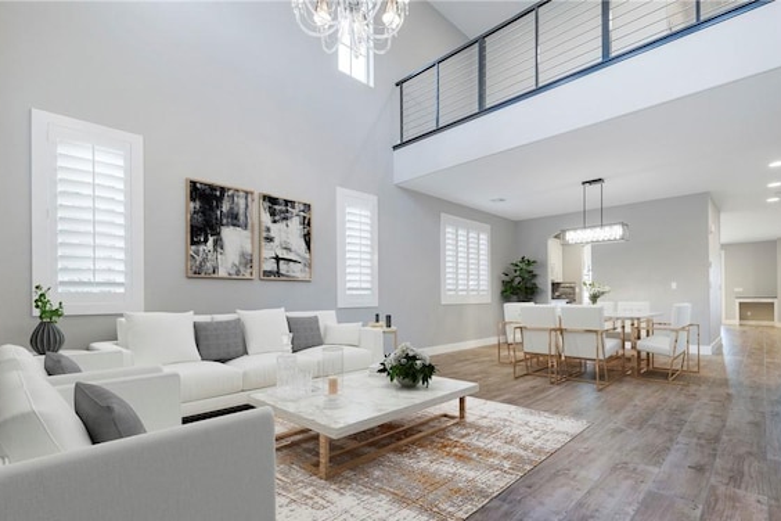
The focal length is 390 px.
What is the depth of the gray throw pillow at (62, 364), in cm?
190.4
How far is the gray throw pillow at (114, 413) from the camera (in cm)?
114.8
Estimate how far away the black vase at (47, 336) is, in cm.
288.1
